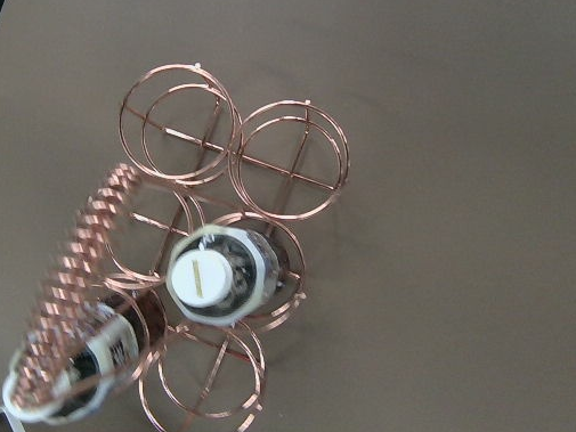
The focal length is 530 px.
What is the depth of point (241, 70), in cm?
47.4
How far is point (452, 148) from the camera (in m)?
0.47
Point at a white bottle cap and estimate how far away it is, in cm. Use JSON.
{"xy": [200, 277], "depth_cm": 31.8}
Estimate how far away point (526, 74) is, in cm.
46.9
